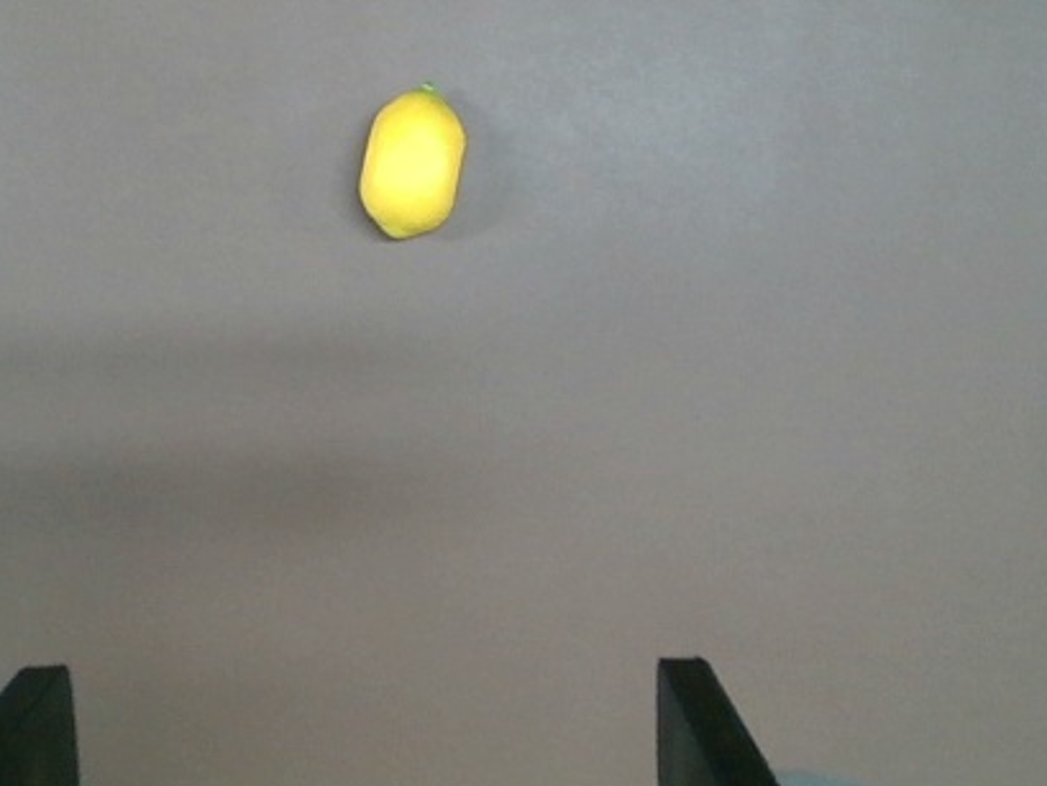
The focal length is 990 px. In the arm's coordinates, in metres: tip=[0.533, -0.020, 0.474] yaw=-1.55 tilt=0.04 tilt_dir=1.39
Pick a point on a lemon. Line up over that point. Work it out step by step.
Lemon: at (418, 142)
Spot straight below the gripper: (441, 327)
Error right in the picture ≈ -0.011 m
Error up in the picture ≈ 0.113 m
Picture right, in the arm's axes = (cos(yaw), sin(yaw)) = (cos(-1.55), sin(-1.55)) = (0.021, -1.000)
Picture up, in the arm's axes = (-sin(yaw), cos(yaw)) = (1.000, 0.021)
Move = error right × picture right + error up × picture up = -0.011 × (0.021, -1.000) + 0.113 × (1.000, 0.021) = (0.113, 0.013) m
Target = tip + move = (0.533, -0.020) + (0.113, 0.013) = (0.646, -0.007) m
Length of the move = √(0.113² + 0.013²) = 0.114 m
Lined up before the move (within 0.02 m)? 0.114 ≥ 0.02, so no
